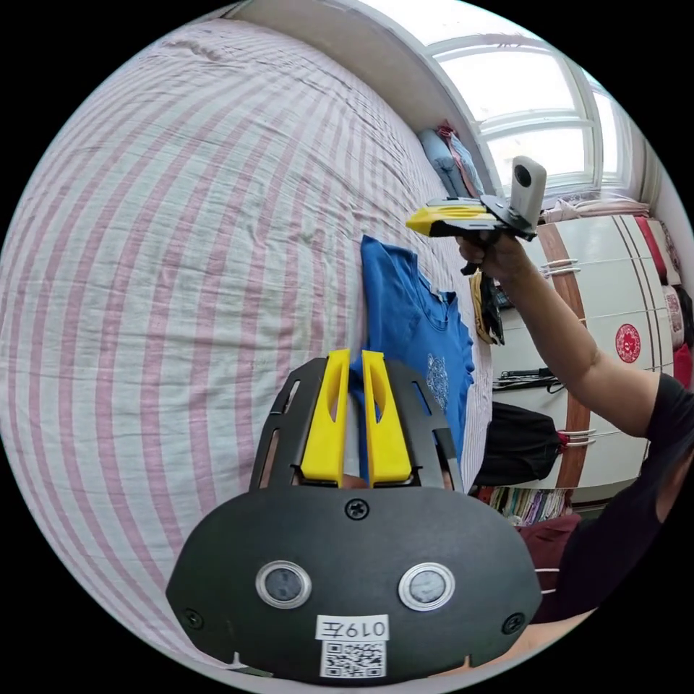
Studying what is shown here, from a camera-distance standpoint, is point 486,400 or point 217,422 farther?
point 486,400

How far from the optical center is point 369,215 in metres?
0.389

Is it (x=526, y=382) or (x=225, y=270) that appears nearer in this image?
(x=225, y=270)

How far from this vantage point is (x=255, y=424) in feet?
0.627

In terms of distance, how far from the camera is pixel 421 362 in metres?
0.439

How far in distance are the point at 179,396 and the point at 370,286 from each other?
12.51 inches

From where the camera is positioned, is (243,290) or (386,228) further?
(386,228)

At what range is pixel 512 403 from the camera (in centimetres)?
178.7

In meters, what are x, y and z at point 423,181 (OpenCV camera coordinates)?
(0.354, -0.820, 0.734)

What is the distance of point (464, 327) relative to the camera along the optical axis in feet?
2.565

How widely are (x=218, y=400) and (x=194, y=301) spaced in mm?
98

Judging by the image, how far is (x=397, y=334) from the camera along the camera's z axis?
37.6cm

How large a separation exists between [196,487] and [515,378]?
2.550 m

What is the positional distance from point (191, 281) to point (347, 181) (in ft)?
1.225

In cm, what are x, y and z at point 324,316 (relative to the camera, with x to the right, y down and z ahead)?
(-3.5, -4.7, 27.6)

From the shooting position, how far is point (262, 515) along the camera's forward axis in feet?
0.141

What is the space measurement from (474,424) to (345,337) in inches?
36.31

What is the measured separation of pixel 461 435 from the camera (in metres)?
0.671

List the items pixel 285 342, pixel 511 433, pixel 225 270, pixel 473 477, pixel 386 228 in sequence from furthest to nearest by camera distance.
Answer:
pixel 511 433 > pixel 473 477 > pixel 386 228 > pixel 285 342 > pixel 225 270

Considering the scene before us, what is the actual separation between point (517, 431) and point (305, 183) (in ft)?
8.190

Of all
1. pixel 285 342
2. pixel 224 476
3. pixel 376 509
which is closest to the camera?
pixel 376 509

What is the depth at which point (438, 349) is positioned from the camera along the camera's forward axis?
531 millimetres

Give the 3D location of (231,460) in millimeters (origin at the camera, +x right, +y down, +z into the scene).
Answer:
(-117, 108, 163)
